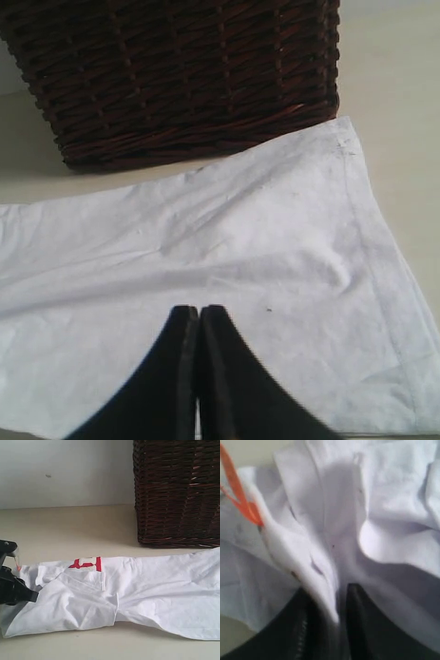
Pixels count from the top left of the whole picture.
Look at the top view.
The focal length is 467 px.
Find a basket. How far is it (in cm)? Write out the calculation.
Pixel: (180, 67)
Opposite edges: (28, 85), (336, 85)
Apparent span = 336 - 28 = 308 px
Actual span ≈ 27.9 cm
Distance = focal length * actual span / apparent span = 467 * 27.9 / 308 = 42.3 cm
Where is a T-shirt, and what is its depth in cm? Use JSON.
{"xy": [180, 247], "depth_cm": 36.8}
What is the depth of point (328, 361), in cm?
27.5
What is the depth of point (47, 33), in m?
0.390
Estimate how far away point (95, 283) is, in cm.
35.4
